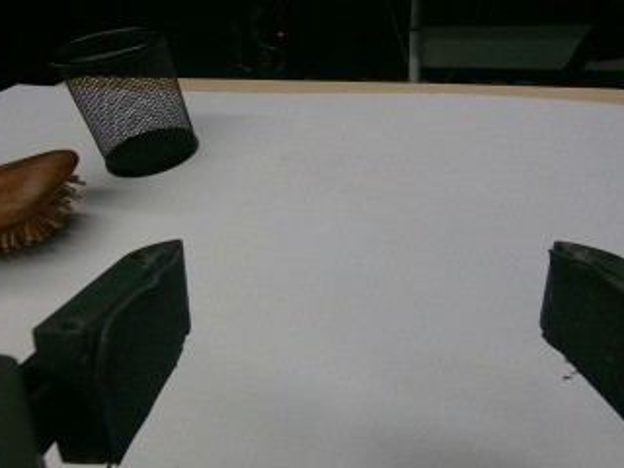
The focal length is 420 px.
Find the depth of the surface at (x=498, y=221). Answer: 10.1 in
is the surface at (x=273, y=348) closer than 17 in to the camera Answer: Yes
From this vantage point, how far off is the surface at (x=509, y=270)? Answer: 8.8 in
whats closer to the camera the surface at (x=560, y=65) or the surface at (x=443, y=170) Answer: The surface at (x=443, y=170)
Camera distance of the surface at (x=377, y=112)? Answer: 15.8 in
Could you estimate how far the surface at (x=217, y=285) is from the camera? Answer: 9.6 in
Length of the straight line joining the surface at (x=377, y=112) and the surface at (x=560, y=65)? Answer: 56.2 in
